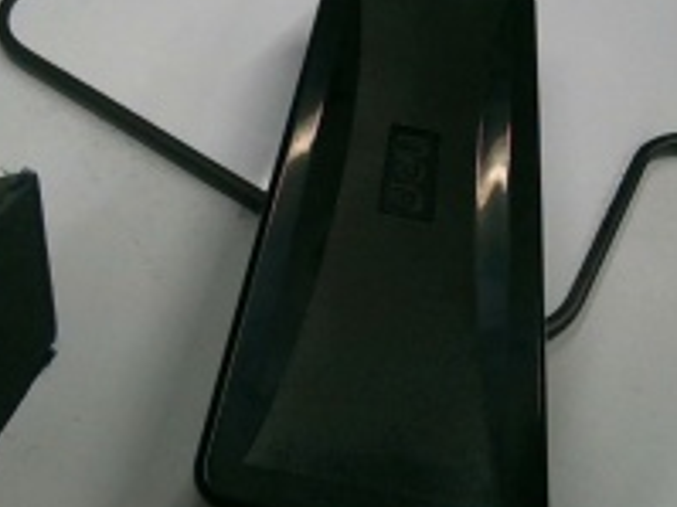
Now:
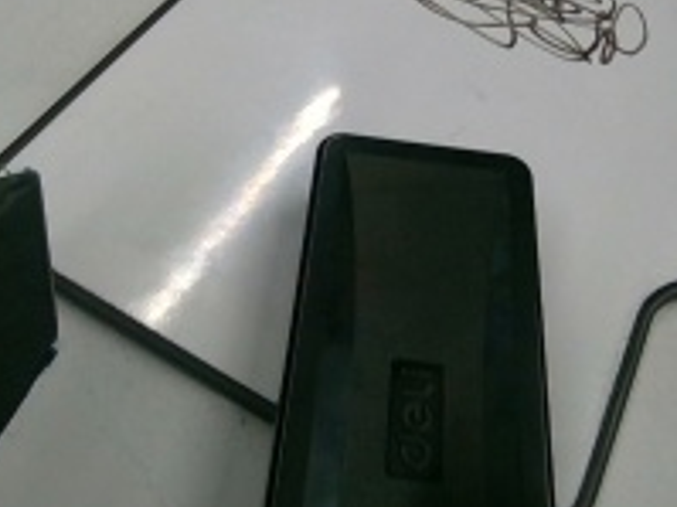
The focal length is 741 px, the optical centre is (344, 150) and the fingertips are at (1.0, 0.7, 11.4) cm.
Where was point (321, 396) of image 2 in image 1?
[318, 151]
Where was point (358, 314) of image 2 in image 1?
[360, 90]
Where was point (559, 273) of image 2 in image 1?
[557, 114]
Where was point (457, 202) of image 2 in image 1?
[462, 13]
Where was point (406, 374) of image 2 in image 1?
[403, 138]
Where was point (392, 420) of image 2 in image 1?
[387, 171]
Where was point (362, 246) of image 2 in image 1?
[367, 38]
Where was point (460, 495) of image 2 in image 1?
[453, 243]
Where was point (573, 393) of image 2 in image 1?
[566, 215]
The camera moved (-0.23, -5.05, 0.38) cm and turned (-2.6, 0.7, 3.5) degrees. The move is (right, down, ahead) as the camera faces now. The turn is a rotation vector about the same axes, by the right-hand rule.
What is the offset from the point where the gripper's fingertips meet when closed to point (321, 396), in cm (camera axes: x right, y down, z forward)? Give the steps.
In image 1: (318, 151)
Lens distortion: small
With the camera's turn undone = (318, 151) rotated by (2.6, -0.7, -3.5) degrees = (308, 119)
Shift in y = 119 - 396 = -277 px
Pixels from centre = 119 - 150 = -31 px
Depth = (focal length * move down - pixels from centre * move ahead) / shift = (741 * (-5.05) - (-31) * 0.38) / (-277) = (-3742.05 - (-11.78)) / (-277) = -3730.27 / (-277) = 13.5 cm
Right of the camera = (x - centre x) * depth / focal length = (321 - 344) * 13.5 / 741 = -0.4 cm
Down from the camera = (y - centre y) * depth / focal length = (396 - 150) * 13.5 / 741 = 4.5 cm
From the fingertips = (right, down, depth) - fingertips = (-0.4, 4.5, 13.5) - (1.0, 0.7, 11.4) = (-1.4, 3.8, 2.1) cm
Is that point where the fingertips would close? no
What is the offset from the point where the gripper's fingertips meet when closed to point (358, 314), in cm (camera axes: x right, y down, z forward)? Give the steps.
In image 1: (360, 90)
Lens distortion: small
With the camera's turn undone = (360, 90) rotated by (2.6, -0.7, -3.5) degrees = (346, 55)
Shift in y = 55 - 314 = -259 px
Pixels from centre = 55 - 150 = -95 px
Depth = (focal length * move down - pixels from centre * move ahead) / shift = (741 * (-5.05) - (-95) * 0.38) / (-259) = (-3742.05 - (-36.1)) / (-259) = -3705.95 / (-259) = 14.3 cm
Right of the camera = (x - centre x) * depth / focal length = (358 - 344) * 14.3 / 741 = 0.3 cm
Down from the camera = (y - centre y) * depth / focal length = (314 - 150) * 14.3 / 741 = 3.2 cm
From the fingertips = (right, down, depth) - fingertips = (0.3, 3.2, 14.3) - (1.0, 0.7, 11.4) = (-0.7, 2.5, 2.9) cm
Is that point where the fingertips would close? no
